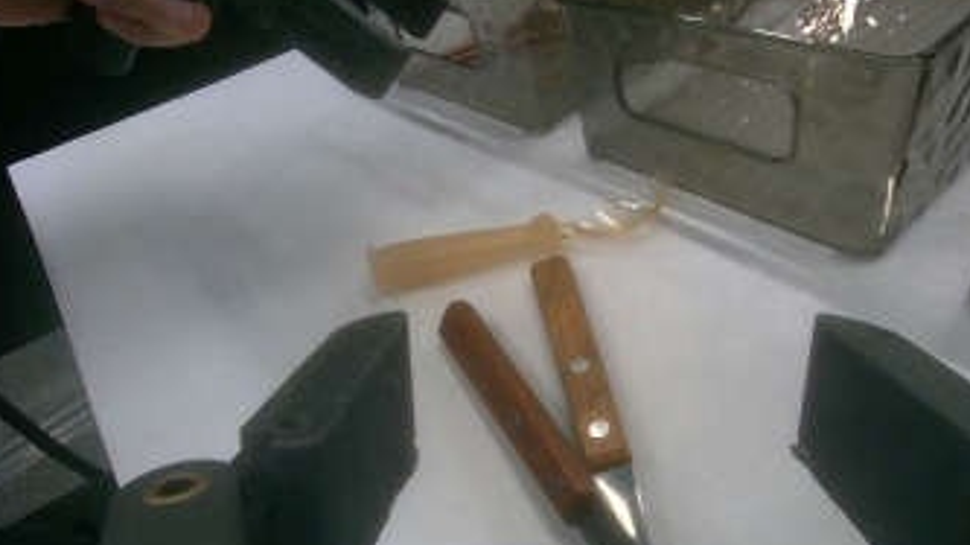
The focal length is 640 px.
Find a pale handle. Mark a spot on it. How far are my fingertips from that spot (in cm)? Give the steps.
Where the fingertips would meet: pixel (599, 346), depth ≈ 11.2 cm
Pale handle: pixel (412, 263), depth ≈ 26.1 cm
Forward = object depth - fingertip depth = 26.1 - 11.2 = 14.9 cm
Right of the fingertips ≈ -6.5 cm
Down from the fingertips ≈ -2.5 cm
Straight-line distance = sqrt(forward^2 + right^2 + down^2) = sqrt(14.9^2 + (-6.5)^2 + (-2.5)^2) = 16.4 cm
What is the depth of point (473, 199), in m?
0.308
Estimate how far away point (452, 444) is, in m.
0.205
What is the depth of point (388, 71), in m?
0.220
